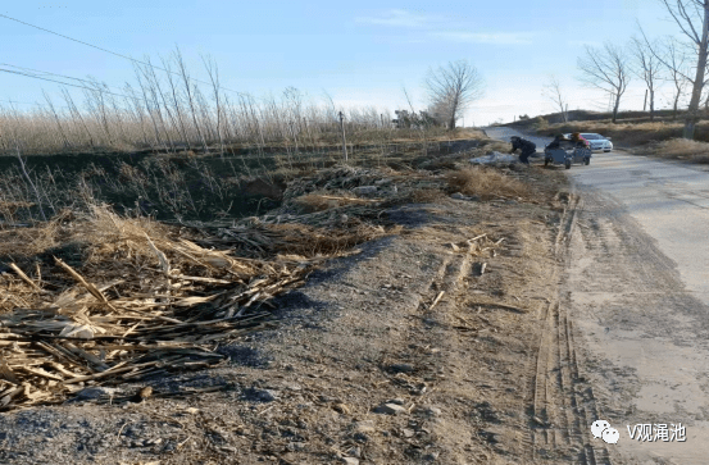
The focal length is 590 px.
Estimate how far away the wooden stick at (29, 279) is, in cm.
533.8
